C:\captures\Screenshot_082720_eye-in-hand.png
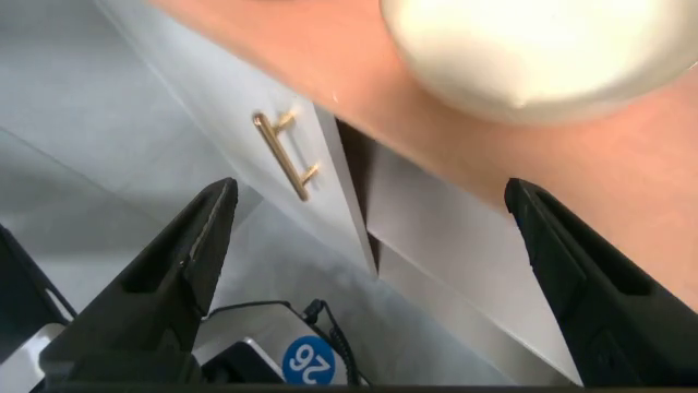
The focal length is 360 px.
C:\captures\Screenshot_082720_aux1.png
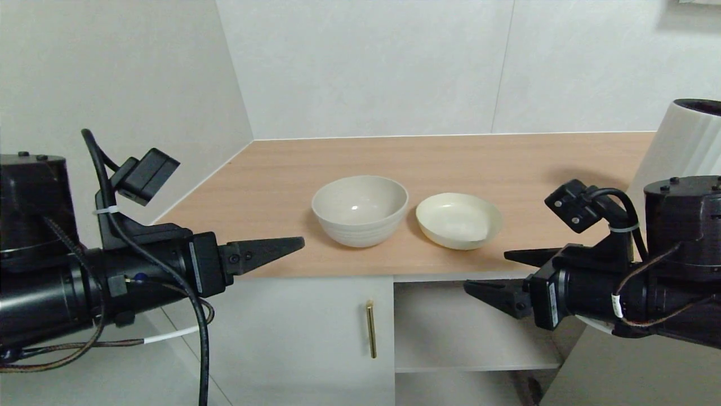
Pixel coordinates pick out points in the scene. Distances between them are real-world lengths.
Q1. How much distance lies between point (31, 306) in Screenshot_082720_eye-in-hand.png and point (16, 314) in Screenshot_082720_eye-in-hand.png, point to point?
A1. I get 13 mm.

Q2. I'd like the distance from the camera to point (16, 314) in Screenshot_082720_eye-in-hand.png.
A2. Maybe 377 mm.

